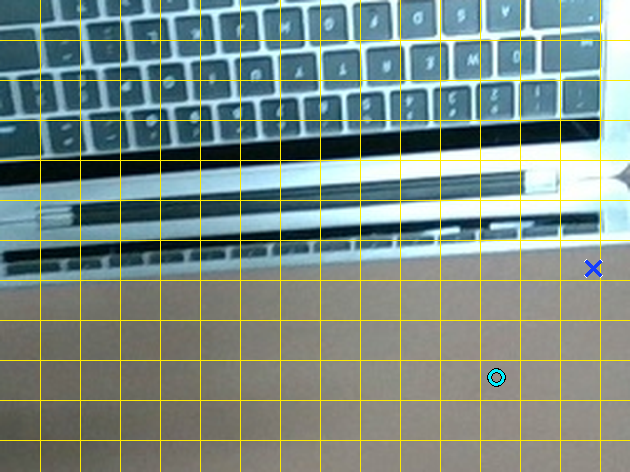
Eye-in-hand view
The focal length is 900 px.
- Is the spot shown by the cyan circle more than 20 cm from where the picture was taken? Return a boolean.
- True
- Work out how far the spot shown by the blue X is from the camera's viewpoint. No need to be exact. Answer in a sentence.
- The depth is 43 cm.
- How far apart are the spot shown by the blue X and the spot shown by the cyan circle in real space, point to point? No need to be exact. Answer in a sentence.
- I'd say 7 cm.
